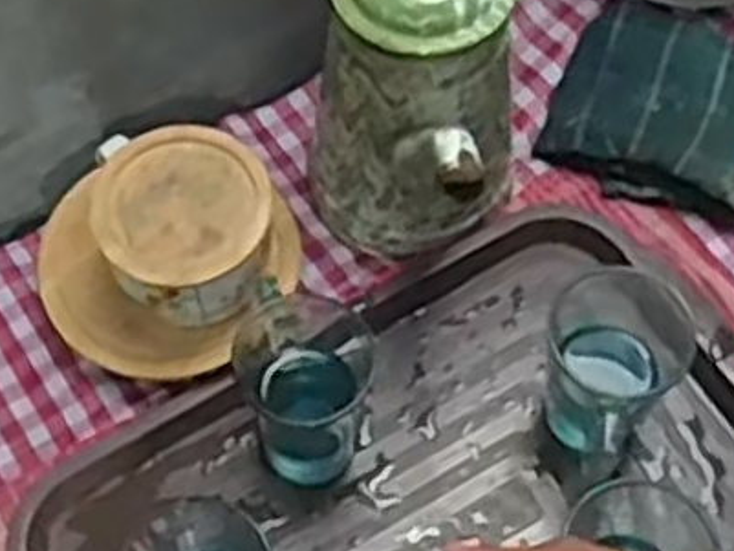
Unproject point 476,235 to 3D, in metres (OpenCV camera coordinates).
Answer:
(0.068, -0.025, 0.824)

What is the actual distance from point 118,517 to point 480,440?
0.216 meters

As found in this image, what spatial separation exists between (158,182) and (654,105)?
322 millimetres

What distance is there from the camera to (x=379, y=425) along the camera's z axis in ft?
2.540

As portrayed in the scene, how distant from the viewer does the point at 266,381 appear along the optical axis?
2.320 ft

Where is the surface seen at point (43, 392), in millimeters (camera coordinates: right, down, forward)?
(-197, 71, 787)

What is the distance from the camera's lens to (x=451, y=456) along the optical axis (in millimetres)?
768

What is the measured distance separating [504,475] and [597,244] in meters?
0.155

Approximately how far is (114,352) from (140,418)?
0.142 feet

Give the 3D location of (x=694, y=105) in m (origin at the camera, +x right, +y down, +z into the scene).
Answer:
(0.203, -0.105, 0.833)

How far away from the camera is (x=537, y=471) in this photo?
0.769 meters

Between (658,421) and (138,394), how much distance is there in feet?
1.013

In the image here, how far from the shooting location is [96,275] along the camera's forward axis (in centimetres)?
78.1

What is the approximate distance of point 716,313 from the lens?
0.786 meters

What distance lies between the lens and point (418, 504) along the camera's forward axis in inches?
29.69

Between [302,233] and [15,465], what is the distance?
22.8cm

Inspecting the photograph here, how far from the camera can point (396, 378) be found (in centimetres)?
78.8

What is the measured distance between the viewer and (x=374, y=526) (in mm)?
749
